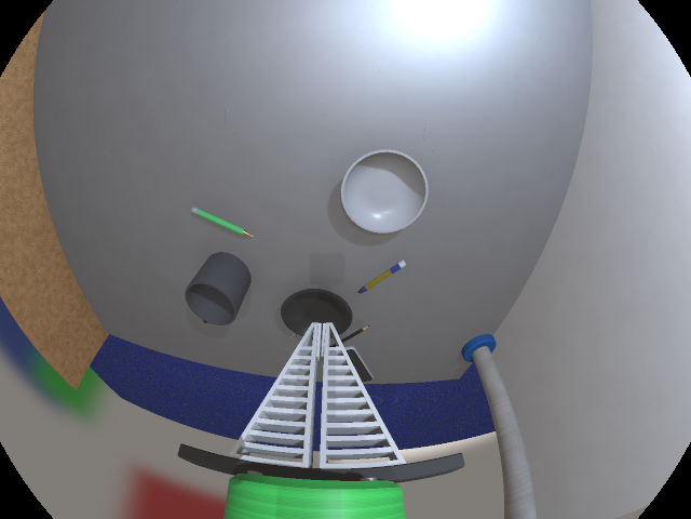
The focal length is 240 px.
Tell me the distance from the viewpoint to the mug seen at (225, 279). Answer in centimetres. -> 31.5 cm
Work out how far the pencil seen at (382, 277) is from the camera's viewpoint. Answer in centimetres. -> 37.5 cm
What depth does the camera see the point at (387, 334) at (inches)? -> 18.4 in
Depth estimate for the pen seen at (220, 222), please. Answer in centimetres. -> 31.8 cm
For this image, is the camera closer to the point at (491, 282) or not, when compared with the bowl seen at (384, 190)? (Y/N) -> N
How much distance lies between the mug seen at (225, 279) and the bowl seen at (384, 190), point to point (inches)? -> 9.9 in
